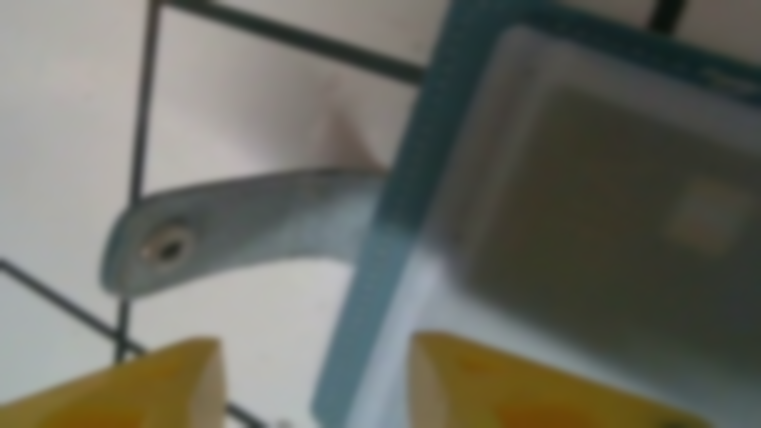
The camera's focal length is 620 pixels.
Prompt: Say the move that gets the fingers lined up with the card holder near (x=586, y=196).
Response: Right by 4.2cm; up by 2.1cm

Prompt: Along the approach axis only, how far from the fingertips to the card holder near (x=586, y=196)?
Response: 1.4cm

